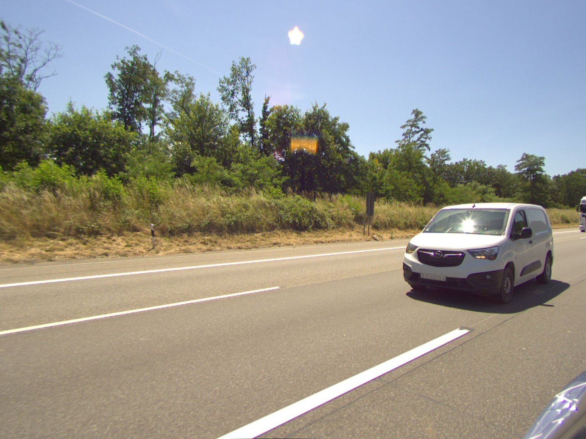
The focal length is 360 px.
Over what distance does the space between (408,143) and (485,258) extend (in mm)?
46356

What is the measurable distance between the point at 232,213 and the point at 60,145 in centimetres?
1279

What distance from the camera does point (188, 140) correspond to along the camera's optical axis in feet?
93.3

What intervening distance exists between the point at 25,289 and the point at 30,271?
2939 millimetres

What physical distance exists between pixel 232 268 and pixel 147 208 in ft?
26.8

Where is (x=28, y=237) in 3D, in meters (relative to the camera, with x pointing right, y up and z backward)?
(-9.14, -0.59, -12.16)

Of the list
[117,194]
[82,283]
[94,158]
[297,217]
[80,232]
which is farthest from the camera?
[94,158]

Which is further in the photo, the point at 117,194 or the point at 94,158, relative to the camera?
the point at 94,158

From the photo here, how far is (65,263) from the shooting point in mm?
10860

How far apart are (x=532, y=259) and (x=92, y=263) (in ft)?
37.7

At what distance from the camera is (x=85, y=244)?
1286 cm

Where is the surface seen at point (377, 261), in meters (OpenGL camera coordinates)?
(2.67, -1.31, -11.78)

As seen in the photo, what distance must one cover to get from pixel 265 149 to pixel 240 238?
76.7 ft

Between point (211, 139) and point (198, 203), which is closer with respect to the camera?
point (198, 203)

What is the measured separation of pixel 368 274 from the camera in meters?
9.22

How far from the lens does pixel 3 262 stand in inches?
409

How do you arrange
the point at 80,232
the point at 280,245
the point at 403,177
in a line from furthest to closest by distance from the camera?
the point at 403,177, the point at 280,245, the point at 80,232

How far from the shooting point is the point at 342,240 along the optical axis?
21033 millimetres

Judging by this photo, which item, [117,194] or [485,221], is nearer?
[485,221]

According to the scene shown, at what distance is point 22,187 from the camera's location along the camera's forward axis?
1439 centimetres

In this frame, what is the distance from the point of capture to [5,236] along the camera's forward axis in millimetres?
11857

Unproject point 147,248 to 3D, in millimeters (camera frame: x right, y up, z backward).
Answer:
(-5611, -1093, -13720)

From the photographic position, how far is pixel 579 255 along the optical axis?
14.1 meters
